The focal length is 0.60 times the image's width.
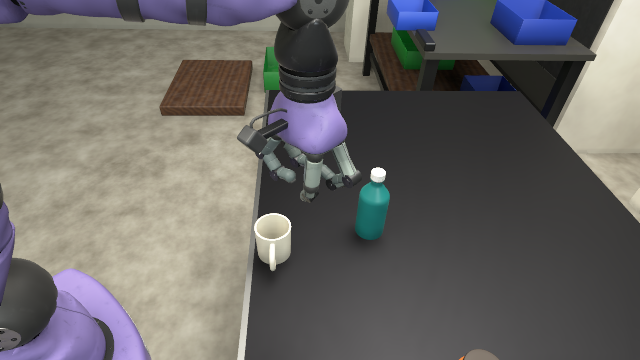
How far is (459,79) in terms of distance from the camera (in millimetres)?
2623

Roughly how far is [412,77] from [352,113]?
1.468 metres

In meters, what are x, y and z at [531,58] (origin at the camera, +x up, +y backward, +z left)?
(0.554, -1.781, -0.964)

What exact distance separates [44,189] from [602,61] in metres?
3.252

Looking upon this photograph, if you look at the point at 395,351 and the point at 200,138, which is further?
the point at 200,138

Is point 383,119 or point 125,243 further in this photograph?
point 125,243

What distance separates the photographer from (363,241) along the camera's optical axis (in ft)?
2.951

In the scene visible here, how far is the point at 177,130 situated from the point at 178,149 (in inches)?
8.98

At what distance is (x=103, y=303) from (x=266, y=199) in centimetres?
42.5

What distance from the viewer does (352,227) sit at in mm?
931

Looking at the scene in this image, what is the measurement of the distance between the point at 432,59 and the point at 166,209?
156.2 cm

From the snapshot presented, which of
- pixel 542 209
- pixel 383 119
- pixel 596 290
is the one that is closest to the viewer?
pixel 596 290

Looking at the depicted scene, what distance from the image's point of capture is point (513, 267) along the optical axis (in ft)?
2.814

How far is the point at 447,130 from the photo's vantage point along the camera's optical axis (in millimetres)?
1265

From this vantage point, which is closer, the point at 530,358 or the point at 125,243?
the point at 530,358

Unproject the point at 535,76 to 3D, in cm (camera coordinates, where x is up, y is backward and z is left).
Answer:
(71.5, -269.9, -148.9)

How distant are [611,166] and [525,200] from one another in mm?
2065

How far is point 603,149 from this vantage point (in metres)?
2.647

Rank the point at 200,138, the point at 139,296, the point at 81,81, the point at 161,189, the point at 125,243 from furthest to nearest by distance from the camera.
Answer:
the point at 81,81 → the point at 200,138 → the point at 161,189 → the point at 125,243 → the point at 139,296

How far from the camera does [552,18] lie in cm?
195.1

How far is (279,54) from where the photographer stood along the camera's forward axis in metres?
0.370

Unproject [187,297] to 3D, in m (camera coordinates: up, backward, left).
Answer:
(-0.520, -1.728, 0.586)

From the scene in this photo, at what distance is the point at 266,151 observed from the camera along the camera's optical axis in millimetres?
485
